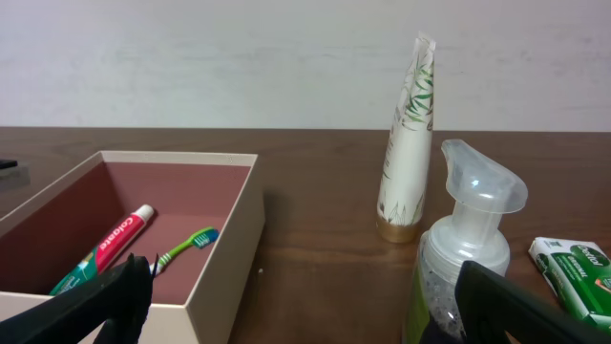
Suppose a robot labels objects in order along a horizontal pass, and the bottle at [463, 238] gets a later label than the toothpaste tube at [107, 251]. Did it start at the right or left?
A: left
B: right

A

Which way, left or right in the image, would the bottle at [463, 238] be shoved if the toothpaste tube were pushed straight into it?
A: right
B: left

A

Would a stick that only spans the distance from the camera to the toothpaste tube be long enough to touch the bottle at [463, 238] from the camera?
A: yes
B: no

A

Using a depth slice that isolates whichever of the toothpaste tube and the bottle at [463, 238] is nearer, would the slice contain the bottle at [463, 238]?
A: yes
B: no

A

